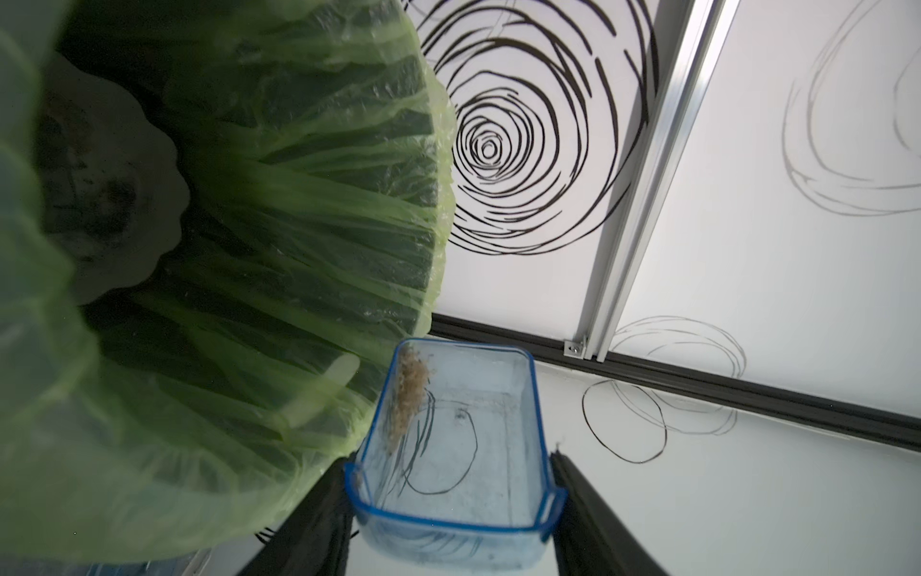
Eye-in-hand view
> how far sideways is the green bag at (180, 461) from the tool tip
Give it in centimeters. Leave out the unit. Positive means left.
6.5
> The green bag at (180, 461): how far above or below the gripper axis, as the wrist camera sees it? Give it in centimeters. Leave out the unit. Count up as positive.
1.9
